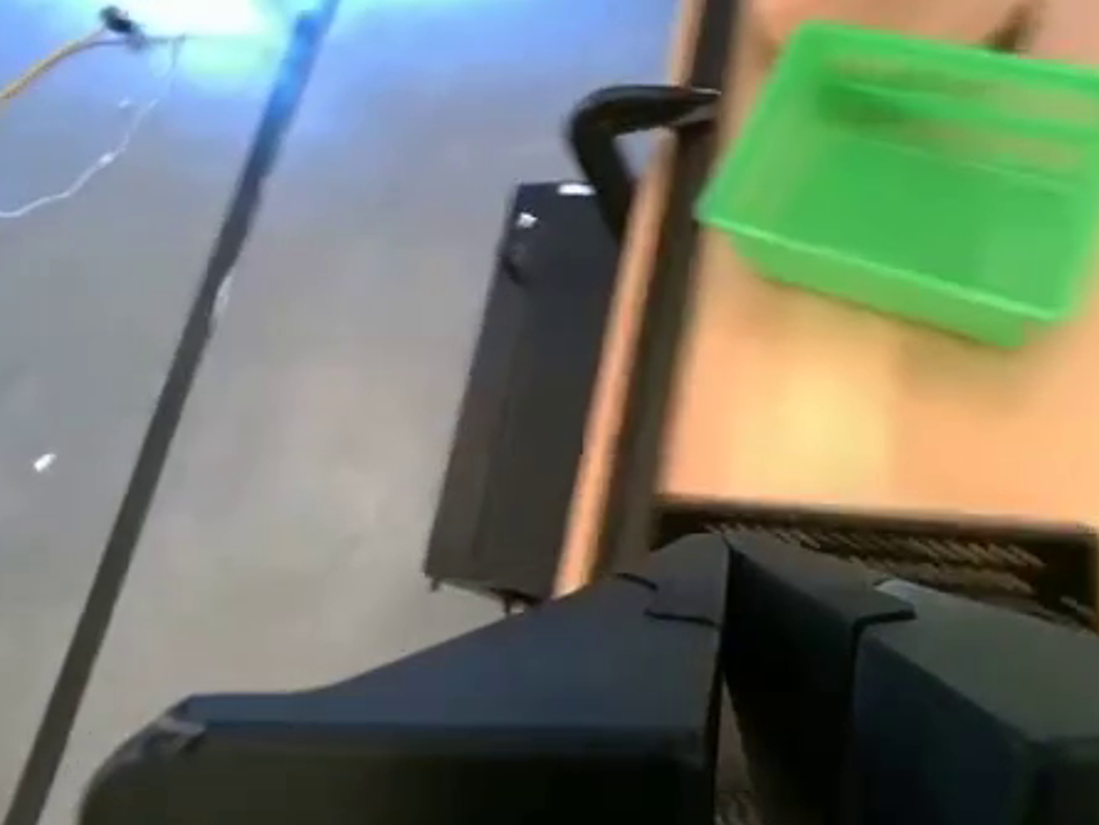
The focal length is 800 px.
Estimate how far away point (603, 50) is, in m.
1.71
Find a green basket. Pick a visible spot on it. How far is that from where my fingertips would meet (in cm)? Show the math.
Where the fingertips would meet: at (722, 572), depth ≈ 11.0 cm
Green basket: at (915, 191), depth ≈ 41.5 cm
Forward = object depth − fingertip depth = 41.5 − 11.0 = 30.5 cm
Right of the fingertips ≈ 12.8 cm
Down from the fingertips ≈ -14.4 cm
Straight-line distance = √(forward² + right² + down²) = √(30.5² + 12.8² + (-14.4)²) = 36.1 cm
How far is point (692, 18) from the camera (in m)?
0.49
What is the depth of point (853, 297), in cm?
39.3
